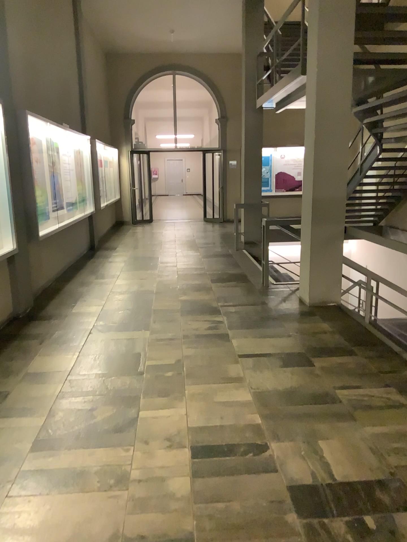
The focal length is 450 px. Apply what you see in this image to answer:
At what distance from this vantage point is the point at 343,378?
328 cm

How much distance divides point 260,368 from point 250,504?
58.5 inches

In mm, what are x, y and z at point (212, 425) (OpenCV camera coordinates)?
(56, 966, 2699)

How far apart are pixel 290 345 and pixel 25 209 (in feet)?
9.86

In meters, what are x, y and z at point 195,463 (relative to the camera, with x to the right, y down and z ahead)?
(-0.04, 1.04, 2.34)

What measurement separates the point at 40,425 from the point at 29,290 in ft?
7.83

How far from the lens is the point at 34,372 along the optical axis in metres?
3.46

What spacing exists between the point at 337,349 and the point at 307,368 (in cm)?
51

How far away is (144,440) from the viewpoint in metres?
2.56

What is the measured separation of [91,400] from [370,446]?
1765 millimetres

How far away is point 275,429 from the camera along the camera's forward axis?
2641mm

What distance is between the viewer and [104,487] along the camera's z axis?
2.19 meters

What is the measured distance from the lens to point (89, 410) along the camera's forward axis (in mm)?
2885

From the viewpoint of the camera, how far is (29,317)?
4.79 m

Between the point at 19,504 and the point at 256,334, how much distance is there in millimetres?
2561

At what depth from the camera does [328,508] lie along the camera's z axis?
79.2 inches

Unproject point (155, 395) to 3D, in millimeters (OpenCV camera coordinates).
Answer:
(-327, 895, 3068)

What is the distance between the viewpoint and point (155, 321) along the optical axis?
15.1 ft
